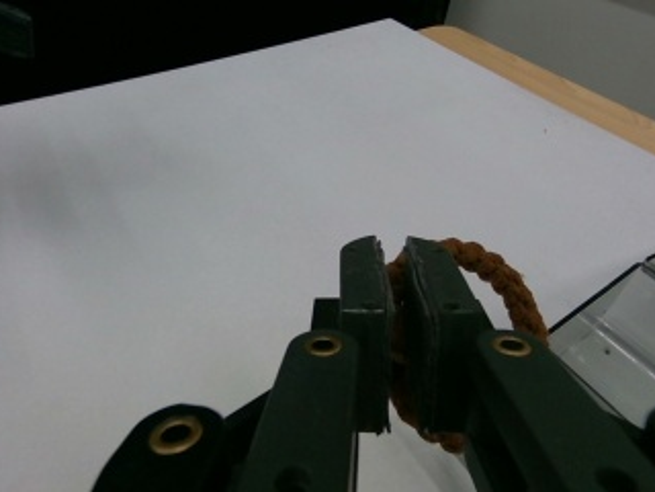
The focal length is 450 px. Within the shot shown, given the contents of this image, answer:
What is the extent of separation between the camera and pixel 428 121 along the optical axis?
1.207ft

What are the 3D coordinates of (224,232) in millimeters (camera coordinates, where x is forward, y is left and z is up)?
(279, 64, 8)

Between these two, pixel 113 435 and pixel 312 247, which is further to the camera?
pixel 312 247

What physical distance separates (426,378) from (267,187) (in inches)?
9.95

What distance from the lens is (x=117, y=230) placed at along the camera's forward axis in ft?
0.925

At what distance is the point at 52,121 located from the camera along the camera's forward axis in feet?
1.221

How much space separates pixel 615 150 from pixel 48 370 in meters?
0.400

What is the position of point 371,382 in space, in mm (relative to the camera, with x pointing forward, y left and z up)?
(73, -7, -23)

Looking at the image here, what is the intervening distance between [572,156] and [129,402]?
0.335 meters

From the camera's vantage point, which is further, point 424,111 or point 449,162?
point 424,111

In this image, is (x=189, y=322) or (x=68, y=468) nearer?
(x=68, y=468)

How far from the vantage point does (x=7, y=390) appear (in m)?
0.209

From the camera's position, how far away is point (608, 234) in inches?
10.70

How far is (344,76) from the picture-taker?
427 mm

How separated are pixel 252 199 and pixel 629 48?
1.344m

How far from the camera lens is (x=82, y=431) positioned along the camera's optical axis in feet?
0.640

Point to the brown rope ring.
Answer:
(492, 281)

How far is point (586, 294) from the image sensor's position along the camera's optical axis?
0.239m
